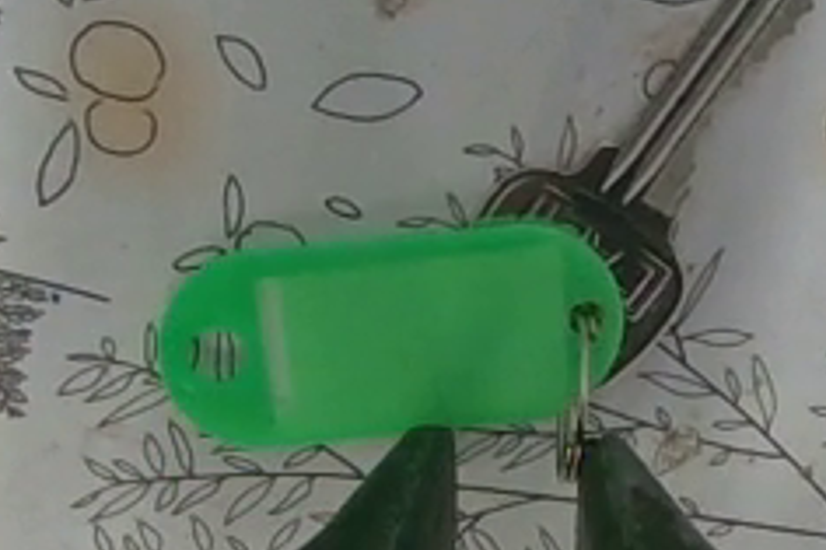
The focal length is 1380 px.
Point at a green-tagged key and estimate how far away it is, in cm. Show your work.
Location: (481, 327)
Edges: (163, 360), (622, 311)
Span in the image = sqrt((622 - 163)^2 + (360 - 311)^2) = 462 px
True span: about 4.8 cm
Distance from the camera = focal length * true span / span in the image = 1380 * 4.8 / 462 = 14.3 cm
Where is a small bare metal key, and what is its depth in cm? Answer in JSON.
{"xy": [621, 197], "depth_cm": 14.6}
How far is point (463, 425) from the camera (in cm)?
14.4
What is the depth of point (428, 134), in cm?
14.1
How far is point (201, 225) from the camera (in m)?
0.140
